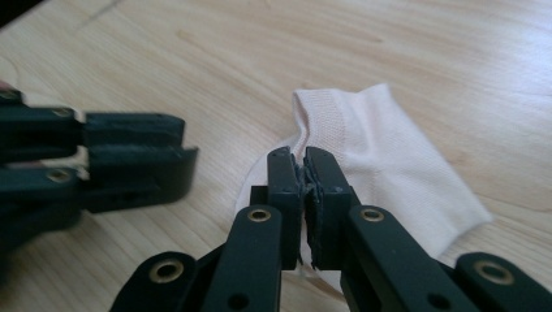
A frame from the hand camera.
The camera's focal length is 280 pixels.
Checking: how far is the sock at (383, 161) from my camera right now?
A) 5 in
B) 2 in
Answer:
A
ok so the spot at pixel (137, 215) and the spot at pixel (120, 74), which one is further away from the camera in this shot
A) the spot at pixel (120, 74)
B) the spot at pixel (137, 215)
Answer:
A
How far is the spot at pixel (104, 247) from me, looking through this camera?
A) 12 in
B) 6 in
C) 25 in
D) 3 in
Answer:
B
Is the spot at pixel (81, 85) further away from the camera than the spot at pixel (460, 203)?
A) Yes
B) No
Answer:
A
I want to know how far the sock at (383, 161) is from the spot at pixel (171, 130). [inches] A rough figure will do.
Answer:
3 in
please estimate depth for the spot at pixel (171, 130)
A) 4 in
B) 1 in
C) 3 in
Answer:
A
